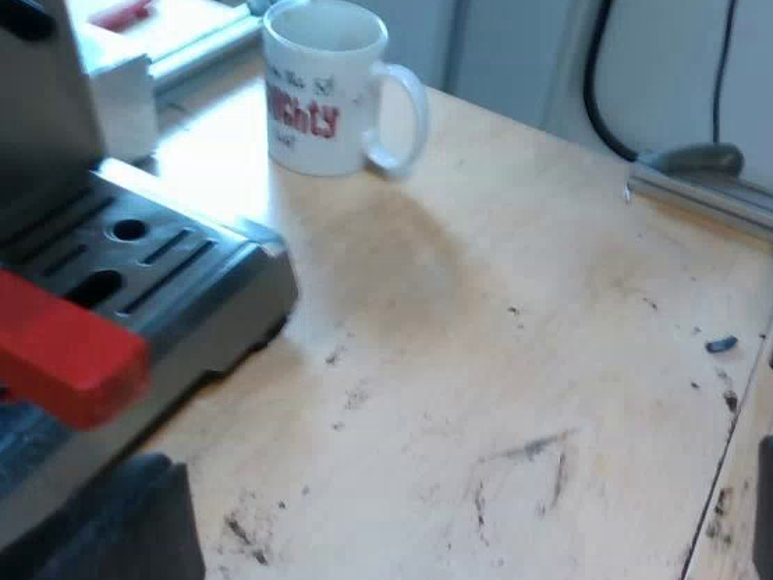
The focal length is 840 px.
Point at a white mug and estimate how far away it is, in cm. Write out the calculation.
Pixel: (311, 78)
Endpoints: (346, 2), (346, 173)
Span in the image = 173 - 2 = 171 px
True span ≈ 12.0 cm
Depth = focal length · true span / span in the image = 840 · 12.0 / 171 = 58.9 cm
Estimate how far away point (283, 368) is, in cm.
46.0
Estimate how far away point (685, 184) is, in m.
0.628
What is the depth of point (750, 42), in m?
1.329
